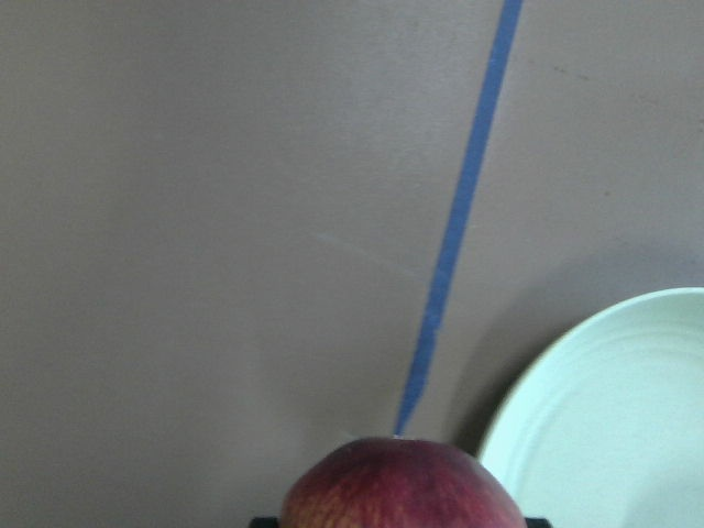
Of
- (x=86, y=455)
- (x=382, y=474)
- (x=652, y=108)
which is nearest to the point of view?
(x=382, y=474)

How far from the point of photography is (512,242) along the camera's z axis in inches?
10.36

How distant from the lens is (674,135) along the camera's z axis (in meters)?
0.282

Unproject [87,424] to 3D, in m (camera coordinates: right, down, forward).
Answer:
(-0.119, 0.072, 0.227)

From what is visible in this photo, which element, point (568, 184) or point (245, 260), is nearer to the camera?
point (245, 260)

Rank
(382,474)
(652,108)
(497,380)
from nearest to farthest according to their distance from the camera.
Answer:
(382,474) → (497,380) → (652,108)

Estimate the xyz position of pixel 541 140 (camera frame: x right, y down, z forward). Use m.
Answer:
(0.100, -0.065, 0.270)

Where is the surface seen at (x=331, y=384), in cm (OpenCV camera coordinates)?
(-1.0, 5.9, 24.5)

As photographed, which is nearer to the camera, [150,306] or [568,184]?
[150,306]

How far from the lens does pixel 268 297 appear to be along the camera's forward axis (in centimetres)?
24.3

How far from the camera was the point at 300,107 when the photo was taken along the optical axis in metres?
0.252

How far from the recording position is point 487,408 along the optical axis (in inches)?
10.04

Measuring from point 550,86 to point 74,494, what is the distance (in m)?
0.306

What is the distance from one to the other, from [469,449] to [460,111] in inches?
6.75

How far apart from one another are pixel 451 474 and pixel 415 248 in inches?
5.29

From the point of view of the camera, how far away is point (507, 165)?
10.46 inches

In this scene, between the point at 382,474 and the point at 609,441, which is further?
the point at 609,441

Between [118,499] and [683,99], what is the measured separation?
357 millimetres

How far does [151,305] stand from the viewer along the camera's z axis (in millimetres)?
235

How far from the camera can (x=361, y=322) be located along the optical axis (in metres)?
0.249

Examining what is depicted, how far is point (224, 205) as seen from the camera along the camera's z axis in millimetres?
243

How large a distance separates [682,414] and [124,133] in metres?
0.313

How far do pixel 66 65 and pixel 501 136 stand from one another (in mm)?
215
